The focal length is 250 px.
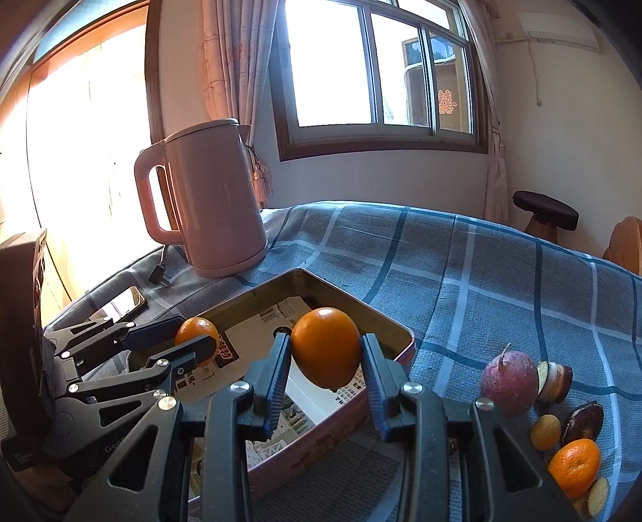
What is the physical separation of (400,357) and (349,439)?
0.069m

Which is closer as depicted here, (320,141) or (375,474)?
(375,474)

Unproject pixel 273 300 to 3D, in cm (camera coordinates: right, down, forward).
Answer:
(-5.2, 2.5, 25.4)

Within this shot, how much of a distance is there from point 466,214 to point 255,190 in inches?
68.96

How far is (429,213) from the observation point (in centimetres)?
32.8

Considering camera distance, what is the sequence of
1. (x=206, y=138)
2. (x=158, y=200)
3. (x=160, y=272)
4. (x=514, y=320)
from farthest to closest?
(x=158, y=200)
(x=160, y=272)
(x=206, y=138)
(x=514, y=320)

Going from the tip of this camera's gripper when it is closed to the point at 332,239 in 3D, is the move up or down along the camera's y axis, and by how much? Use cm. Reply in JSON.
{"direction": "up", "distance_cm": 9.2}

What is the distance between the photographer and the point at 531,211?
1.288 m

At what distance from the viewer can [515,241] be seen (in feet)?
0.830

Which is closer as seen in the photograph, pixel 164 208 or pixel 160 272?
pixel 160 272

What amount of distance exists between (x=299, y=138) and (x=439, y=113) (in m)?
1.106

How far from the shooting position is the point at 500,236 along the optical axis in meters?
0.265

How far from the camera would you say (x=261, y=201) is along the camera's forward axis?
3.095ft

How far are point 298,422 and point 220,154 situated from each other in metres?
0.328

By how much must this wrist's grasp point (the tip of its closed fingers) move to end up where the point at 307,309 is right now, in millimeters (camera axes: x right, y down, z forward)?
(-19, 0, 136)

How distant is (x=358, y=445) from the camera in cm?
13.9

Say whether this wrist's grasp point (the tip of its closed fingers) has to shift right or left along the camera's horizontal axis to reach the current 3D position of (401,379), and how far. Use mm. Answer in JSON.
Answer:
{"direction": "right", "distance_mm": 27}

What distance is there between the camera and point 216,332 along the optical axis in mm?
174

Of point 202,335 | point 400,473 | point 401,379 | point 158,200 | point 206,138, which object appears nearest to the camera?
point 401,379

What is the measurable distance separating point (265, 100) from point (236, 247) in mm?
869

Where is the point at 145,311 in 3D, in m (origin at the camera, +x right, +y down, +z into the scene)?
(-0.259, 0.051, 0.286)

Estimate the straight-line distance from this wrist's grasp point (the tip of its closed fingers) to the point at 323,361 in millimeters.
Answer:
25

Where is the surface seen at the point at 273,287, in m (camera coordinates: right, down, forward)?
(-0.051, 0.011, 0.245)

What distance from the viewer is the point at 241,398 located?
0.229ft

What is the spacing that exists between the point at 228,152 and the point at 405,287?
0.970 ft

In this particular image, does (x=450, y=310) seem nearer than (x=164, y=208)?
Yes

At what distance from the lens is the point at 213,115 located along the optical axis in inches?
29.98
